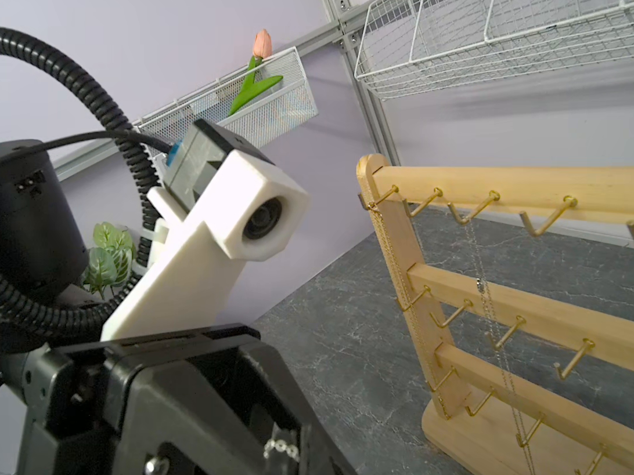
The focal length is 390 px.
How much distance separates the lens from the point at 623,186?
182 millimetres

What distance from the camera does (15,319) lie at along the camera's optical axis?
5.28 inches

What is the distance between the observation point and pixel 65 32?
1.854 ft

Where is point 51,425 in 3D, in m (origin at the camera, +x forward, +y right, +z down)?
(0.109, -0.077, 0.051)

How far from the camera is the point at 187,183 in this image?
13.1 centimetres

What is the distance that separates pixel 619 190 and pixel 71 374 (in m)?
0.227

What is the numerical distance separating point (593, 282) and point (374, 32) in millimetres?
522

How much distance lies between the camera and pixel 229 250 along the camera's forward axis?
12.2 cm

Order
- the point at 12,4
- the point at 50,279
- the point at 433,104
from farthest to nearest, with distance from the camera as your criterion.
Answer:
the point at 433,104 > the point at 12,4 > the point at 50,279

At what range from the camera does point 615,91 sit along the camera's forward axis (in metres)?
0.483

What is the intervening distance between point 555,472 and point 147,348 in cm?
36.0

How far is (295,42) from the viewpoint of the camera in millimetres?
724

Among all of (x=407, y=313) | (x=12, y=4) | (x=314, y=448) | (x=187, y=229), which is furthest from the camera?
(x=12, y=4)

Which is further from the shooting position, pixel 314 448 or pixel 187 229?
pixel 187 229

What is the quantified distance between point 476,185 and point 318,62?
0.617 metres

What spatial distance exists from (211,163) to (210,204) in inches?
0.52

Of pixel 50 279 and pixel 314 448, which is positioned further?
pixel 50 279

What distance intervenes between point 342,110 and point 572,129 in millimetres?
416

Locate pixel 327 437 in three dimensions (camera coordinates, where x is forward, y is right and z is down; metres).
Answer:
(0.131, 0.003, 0.062)

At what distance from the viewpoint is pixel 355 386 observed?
517 millimetres

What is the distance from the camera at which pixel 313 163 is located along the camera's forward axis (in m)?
0.808

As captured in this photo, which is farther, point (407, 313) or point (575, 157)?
point (575, 157)

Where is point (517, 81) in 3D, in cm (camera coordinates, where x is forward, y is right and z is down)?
(57.6, 28.3, -20.8)
